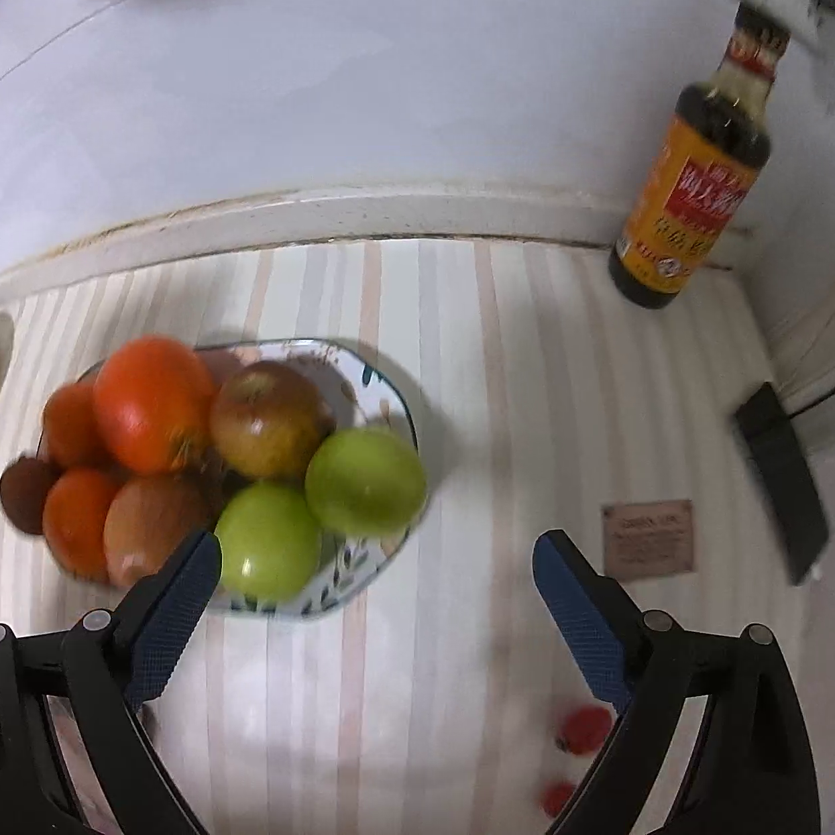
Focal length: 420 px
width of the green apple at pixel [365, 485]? 5.4 cm
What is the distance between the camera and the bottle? 19.8 cm
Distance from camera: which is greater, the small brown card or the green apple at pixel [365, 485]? the small brown card
